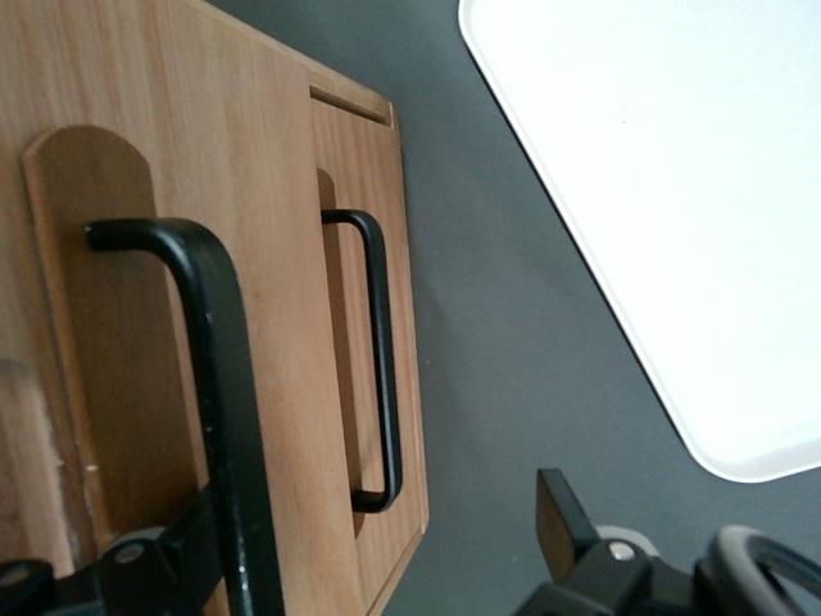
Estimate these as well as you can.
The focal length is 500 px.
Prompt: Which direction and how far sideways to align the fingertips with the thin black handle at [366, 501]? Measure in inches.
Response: left: 0.8 inches

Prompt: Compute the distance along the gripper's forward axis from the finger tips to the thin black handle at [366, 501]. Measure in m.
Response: 0.119 meters

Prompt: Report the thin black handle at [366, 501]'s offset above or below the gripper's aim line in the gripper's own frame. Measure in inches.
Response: down: 2.9 inches

